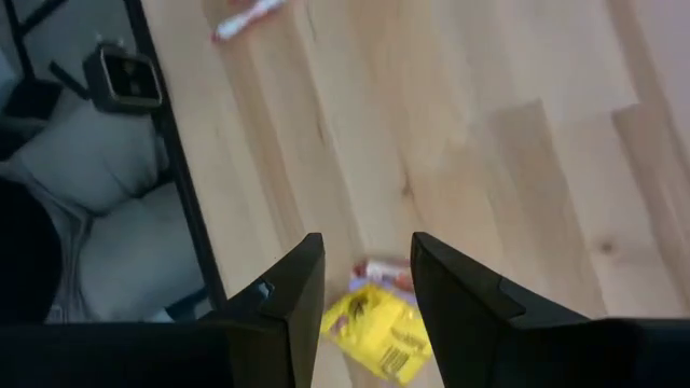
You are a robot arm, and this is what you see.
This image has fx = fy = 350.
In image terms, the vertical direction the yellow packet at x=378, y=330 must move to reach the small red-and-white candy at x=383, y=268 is up.
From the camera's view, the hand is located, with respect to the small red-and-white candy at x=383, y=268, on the left.
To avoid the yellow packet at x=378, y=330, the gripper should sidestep left.
